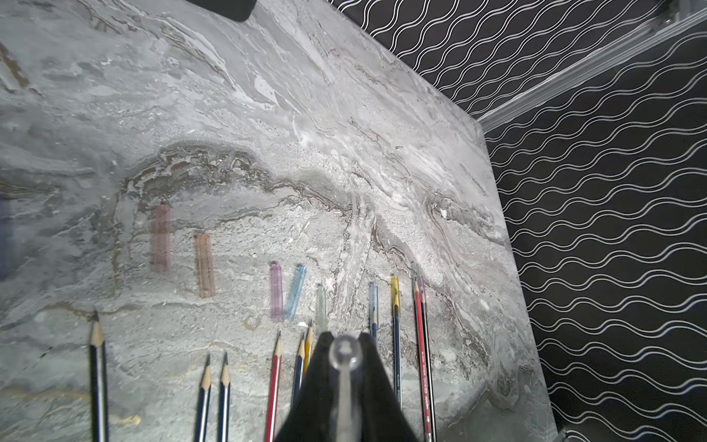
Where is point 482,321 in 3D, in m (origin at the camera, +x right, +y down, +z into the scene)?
(0.238, 0.186, 0.436)

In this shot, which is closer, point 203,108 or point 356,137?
point 203,108

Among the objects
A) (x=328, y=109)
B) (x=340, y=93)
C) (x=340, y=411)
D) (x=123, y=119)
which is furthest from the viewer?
(x=340, y=93)

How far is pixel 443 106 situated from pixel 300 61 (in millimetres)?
398

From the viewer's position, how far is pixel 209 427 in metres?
0.173

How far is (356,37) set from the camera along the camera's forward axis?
432mm

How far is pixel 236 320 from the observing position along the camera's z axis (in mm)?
201

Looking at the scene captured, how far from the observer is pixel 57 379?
0.139 metres

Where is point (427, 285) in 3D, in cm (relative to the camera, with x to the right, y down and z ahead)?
(11.8, 10.5, 36.7)

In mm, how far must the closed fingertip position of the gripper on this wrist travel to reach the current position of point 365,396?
32

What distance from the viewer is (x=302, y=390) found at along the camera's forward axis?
2.61 inches

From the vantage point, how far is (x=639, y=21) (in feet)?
1.630

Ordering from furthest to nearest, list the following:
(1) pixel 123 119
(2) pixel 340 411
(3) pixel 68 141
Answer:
(1) pixel 123 119, (3) pixel 68 141, (2) pixel 340 411

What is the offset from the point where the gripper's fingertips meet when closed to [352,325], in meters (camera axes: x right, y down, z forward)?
(0.005, 0.068, 0.173)

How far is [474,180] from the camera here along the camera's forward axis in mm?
580

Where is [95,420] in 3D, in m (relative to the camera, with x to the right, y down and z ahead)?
(-0.145, 0.114, 0.142)

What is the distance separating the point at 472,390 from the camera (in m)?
0.366

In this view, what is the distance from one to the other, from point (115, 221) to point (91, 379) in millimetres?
91

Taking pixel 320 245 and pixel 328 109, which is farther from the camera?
pixel 328 109

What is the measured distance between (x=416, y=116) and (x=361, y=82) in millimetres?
145

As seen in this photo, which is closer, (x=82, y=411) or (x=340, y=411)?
(x=340, y=411)

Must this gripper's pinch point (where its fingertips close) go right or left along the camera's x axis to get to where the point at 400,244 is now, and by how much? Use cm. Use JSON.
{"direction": "right", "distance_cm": 7.5}

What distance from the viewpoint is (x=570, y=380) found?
51.7 cm

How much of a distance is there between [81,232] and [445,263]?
1.404ft

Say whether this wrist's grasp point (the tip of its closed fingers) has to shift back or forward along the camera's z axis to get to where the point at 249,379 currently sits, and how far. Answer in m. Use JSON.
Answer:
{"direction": "forward", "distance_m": 0.100}

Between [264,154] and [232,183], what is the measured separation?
0.152 ft

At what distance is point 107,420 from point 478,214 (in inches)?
23.43
